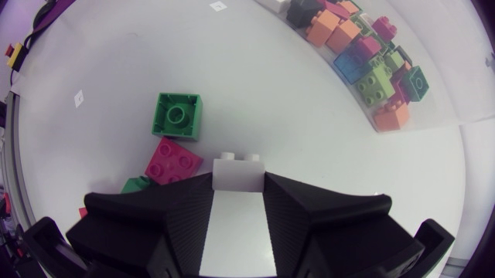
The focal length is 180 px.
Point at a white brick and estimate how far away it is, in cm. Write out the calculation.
Position in the image: (238, 164)
Edge pixels: (213, 171), (264, 173)
Size in the image = sqrt((264 - 213)^2 + (173 - 171)^2) = 51 px
True size ≈ 3.0 cm
Distance from the camera = focal length * true size / size in the image = 180 * 3.0 / 51 = 10.6 cm
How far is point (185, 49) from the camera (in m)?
0.155
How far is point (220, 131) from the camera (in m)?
0.140
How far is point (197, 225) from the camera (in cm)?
6.7
